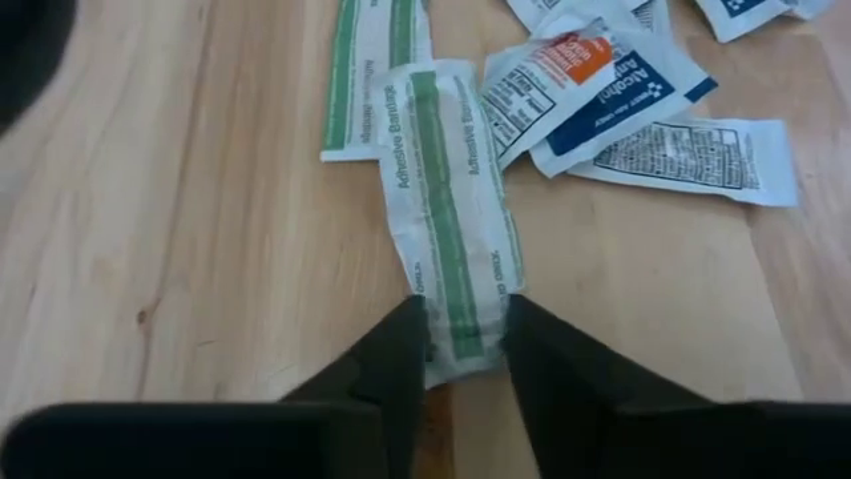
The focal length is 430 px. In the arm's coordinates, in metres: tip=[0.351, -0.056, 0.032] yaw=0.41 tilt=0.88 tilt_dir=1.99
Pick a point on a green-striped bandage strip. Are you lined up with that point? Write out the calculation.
Green-striped bandage strip: pixel (450, 218)
Going straight down, the gripper lands at: (468, 318)
Error right in the picture ≈ -0.004 m
Error up in the picture ≈ 0.018 m
Picture right, in the arm's axes = (cos(yaw), sin(yaw)) = (cos(0.41), sin(0.41)) = (0.917, 0.399)
Picture up, in the arm's axes = (-sin(yaw), cos(yaw)) = (-0.399, 0.917)
Move = error right × picture right + error up × picture up = -0.004 × (0.917, 0.399) + 0.018 × (-0.399, 0.917) = (-0.011, 0.015) m
Target = tip + move = (0.351, -0.056) + (-0.011, 0.015) = (0.340, -0.041) m
Distance to move = √((-0.011)² + 0.015²) = 0.019 m
Lined up (within 0.02 m)? 0.019 < 0.02, so yes
